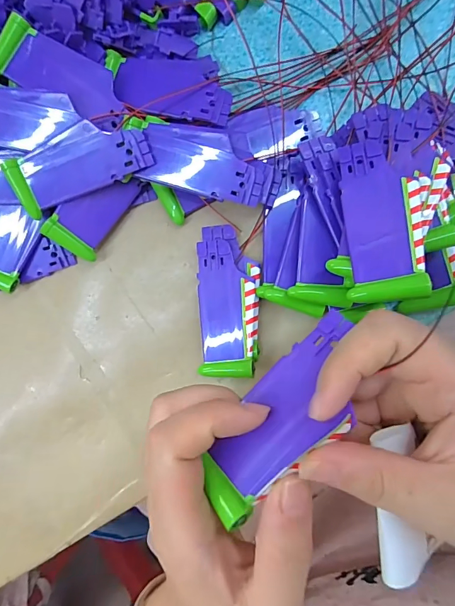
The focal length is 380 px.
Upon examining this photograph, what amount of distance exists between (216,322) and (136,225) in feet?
0.29

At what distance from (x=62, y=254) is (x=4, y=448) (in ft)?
0.52

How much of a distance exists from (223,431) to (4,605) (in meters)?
0.70

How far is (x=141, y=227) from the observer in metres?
0.27

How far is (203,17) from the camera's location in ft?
0.79

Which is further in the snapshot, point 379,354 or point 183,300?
point 183,300

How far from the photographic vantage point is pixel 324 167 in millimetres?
220

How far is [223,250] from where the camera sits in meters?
0.25

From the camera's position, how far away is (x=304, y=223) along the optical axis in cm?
23.0

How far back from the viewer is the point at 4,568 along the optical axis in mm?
300

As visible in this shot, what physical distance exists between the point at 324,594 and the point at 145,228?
9.63 inches

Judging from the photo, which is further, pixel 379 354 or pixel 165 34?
pixel 165 34

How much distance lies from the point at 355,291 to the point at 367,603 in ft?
0.51

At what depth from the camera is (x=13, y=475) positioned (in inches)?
11.47

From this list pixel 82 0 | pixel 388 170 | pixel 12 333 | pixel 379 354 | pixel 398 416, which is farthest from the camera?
pixel 12 333

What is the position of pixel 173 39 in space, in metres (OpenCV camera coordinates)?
(-0.035, -0.169, 0.245)

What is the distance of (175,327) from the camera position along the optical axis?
0.27 meters

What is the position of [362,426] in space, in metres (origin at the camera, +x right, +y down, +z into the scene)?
(0.060, 0.055, 0.169)

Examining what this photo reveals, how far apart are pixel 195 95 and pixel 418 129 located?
0.13 metres

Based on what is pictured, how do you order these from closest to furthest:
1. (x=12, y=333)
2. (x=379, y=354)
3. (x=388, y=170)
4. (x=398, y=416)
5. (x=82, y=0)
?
(x=379, y=354) → (x=398, y=416) → (x=388, y=170) → (x=82, y=0) → (x=12, y=333)

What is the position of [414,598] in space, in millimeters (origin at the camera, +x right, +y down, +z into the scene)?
(91, 144, 185)

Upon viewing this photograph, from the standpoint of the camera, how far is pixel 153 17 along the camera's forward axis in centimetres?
24.6
